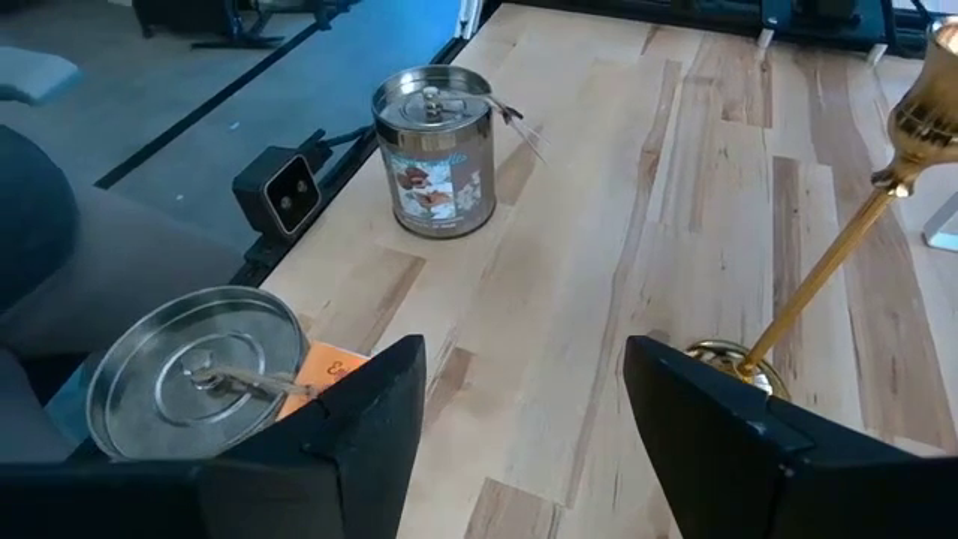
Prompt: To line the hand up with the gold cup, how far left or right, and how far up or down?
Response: Right: 10.7 cm, then up: 4.8 cm.

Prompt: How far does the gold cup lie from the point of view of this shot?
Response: 13.0 cm.

